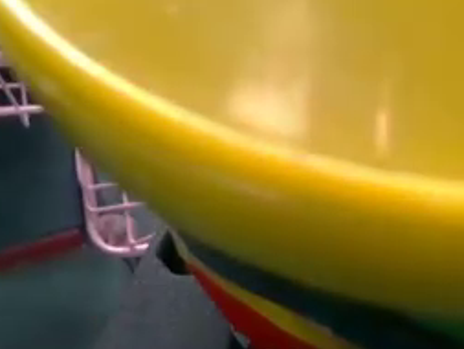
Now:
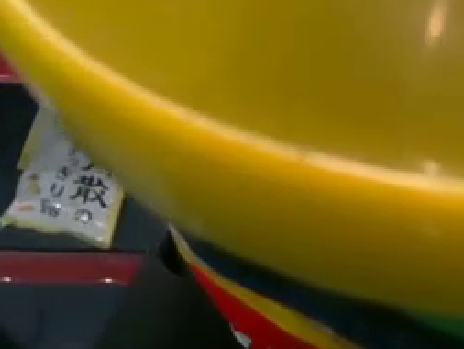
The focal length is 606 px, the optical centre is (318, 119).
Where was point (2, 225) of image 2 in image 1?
out of view
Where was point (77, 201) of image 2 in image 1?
out of view
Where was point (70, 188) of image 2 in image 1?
out of view
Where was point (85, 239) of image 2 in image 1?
out of view
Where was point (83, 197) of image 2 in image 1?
out of view
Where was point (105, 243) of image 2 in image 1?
out of view
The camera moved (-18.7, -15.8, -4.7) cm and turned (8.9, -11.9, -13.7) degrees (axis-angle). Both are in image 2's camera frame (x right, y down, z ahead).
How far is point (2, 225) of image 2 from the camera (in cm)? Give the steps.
Match in image 1: out of view, so can't triangulate
Estimated depth ~ 69.2 cm
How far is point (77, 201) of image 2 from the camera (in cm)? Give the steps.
Match in image 1: out of view, so can't triangulate
Estimated depth ~ 69.2 cm
